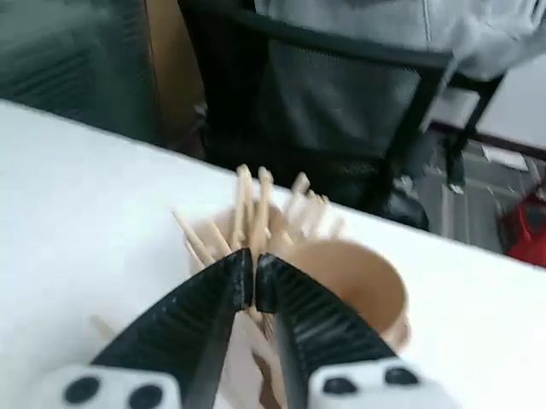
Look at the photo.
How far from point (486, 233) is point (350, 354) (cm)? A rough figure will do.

158

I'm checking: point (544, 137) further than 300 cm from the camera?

no

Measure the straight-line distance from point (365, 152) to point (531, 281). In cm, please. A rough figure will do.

34

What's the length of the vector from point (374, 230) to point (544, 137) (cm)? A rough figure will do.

160

